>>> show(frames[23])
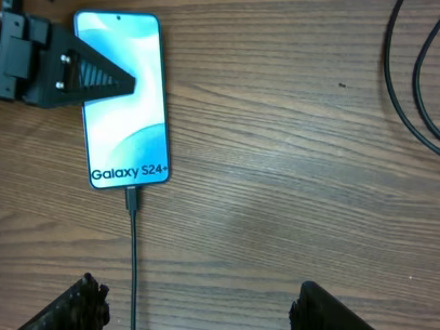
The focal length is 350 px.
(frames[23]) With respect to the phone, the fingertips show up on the right side of the frame.
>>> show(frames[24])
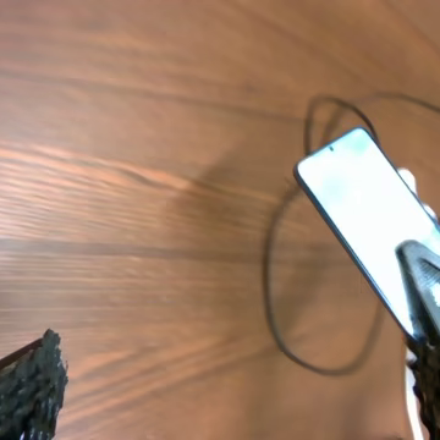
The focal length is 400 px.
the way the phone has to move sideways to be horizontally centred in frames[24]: left.
